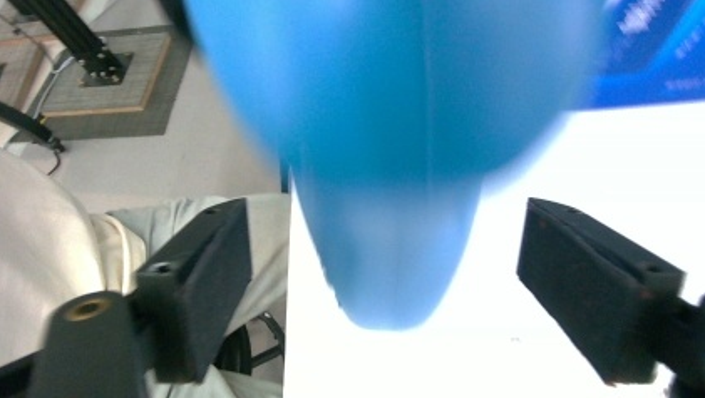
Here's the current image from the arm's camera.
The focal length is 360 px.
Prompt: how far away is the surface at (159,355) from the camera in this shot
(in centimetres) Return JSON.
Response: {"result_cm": 6.6}

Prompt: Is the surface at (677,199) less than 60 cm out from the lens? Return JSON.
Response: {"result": true}

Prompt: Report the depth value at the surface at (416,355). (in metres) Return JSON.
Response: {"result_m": 0.249}

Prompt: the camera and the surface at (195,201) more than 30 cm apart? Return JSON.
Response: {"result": true}

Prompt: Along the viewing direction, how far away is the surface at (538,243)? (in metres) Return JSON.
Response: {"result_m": 0.089}

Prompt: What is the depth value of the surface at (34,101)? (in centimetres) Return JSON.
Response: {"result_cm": 141.9}

